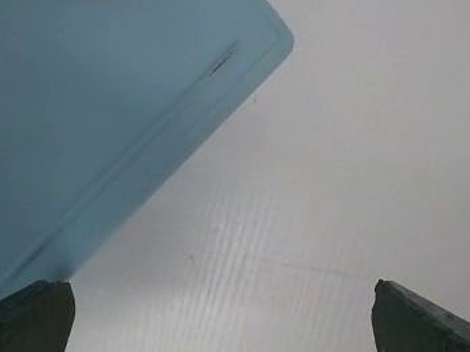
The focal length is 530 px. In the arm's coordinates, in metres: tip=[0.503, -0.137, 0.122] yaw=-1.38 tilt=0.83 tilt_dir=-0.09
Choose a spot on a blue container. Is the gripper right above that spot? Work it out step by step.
Blue container: pixel (8, 66)
Going straight down, the gripper lands at: (158, 249)
Gap right in the image ≈ -0.055 m
Gap up in the image ≈ 0.062 m
Image right, in the arm's axes = (cos(yaw), sin(yaw)) = (cos(-1.38), sin(-1.38)) = (0.190, -0.982)
Image up, in the arm's axes = (-sin(yaw), cos(yaw)) = (0.982, 0.190)
Move = gap right × image right + gap up × image up = -0.055 × (0.190, -0.982) + 0.062 × (0.982, 0.190) = (0.050, 0.066) m
Target = tip + move = (0.503, -0.137) + (0.050, 0.066) = (0.553, -0.071) m
Length of the move = √(0.050² + 0.066²) = 0.083 m
Lined up (within 0.02 m)? 0.083 ≥ 0.02, so no
